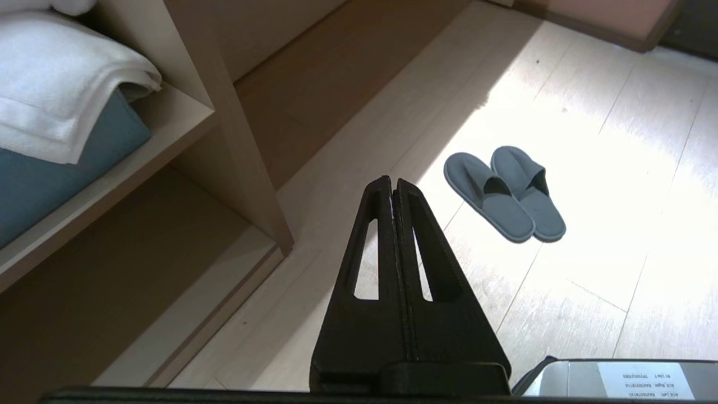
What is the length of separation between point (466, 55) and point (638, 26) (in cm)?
52.9

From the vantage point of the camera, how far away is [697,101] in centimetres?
103.5

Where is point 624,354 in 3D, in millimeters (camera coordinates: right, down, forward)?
(500, 280, 682)

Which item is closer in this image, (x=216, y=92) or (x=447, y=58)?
(x=216, y=92)

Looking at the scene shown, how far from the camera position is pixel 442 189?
89.9 centimetres

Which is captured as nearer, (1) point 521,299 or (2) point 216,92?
(2) point 216,92

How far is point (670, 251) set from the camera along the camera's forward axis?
79.2 centimetres

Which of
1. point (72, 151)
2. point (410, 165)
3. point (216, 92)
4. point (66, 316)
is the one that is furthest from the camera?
point (410, 165)

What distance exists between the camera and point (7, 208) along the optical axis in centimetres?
33.8

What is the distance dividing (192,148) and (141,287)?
0.292m

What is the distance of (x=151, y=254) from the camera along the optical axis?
73.1 centimetres

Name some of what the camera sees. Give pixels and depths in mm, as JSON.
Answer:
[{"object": "slippers", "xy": [505, 194], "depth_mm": 862}]

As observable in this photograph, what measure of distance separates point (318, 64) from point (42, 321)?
0.940 metres

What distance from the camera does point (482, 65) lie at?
3.741 ft

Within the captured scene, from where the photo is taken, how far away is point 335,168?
940 mm

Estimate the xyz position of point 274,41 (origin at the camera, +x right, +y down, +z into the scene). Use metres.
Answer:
(-0.273, -0.527, 1.159)

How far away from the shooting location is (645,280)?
75.9 cm

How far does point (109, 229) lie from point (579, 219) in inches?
40.94
